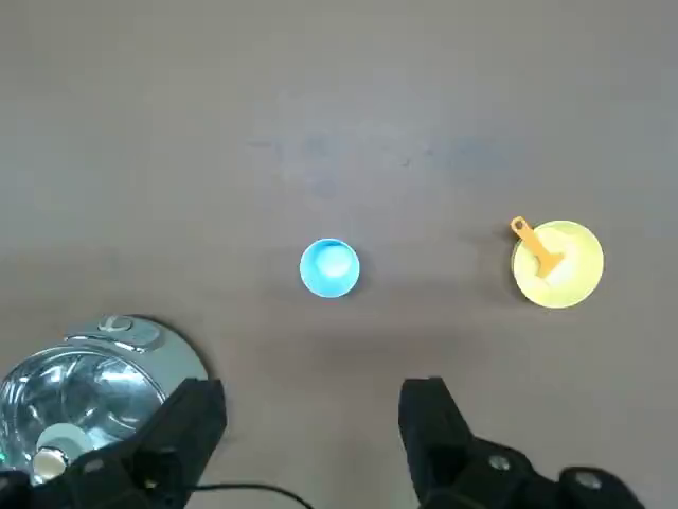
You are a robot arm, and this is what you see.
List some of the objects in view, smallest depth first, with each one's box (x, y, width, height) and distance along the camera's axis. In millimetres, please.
- yellow bowl: [512, 221, 92, 88]; 572 mm
- orange spatula: [511, 216, 54, 63]; 574 mm
- blue cup: [300, 239, 60, 59]; 601 mm

